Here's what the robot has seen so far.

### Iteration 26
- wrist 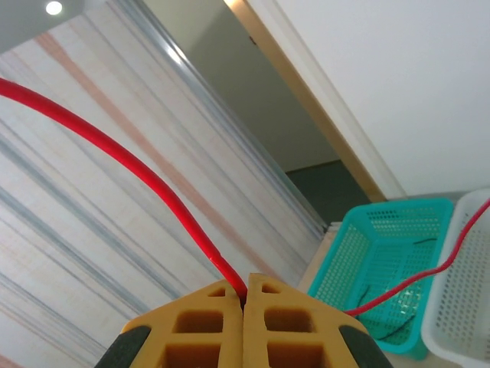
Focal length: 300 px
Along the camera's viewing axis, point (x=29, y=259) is 24 inches out.
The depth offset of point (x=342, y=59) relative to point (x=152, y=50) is -6 inches.
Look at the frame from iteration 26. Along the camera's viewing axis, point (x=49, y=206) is 26 inches out.
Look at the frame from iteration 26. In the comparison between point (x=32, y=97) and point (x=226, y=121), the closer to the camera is point (x=32, y=97).

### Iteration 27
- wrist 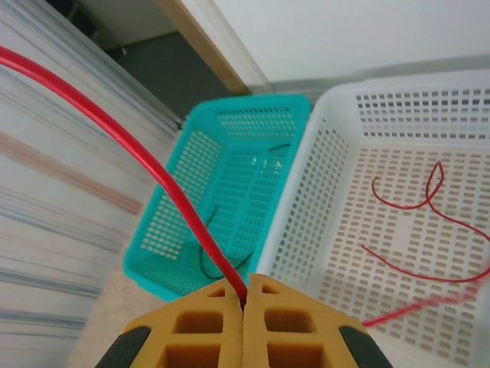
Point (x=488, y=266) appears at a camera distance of 13 inches.

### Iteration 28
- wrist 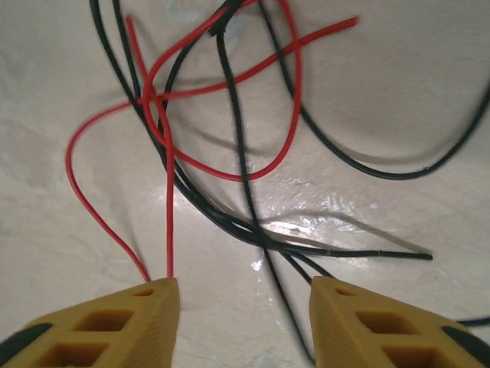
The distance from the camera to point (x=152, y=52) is 6 inches.

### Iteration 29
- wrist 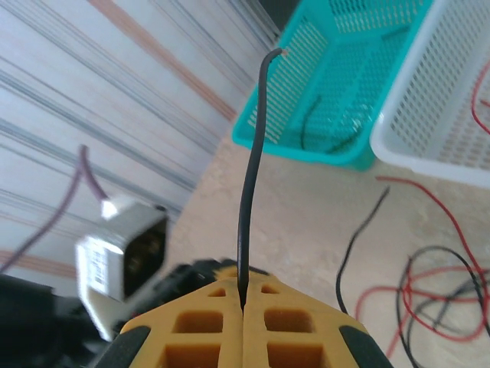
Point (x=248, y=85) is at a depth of 33 inches.
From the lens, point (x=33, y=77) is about 22 inches away.
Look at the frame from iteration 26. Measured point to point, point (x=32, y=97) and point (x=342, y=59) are 28 inches apart.
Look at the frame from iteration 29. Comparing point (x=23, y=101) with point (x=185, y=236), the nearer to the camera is point (x=23, y=101).
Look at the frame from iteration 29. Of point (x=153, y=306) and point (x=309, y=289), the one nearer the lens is point (x=153, y=306).
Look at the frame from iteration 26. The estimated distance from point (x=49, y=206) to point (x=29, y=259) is 4 inches.
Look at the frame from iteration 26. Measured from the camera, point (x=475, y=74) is 21 inches away.
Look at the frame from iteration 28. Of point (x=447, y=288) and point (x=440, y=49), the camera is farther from point (x=447, y=288).
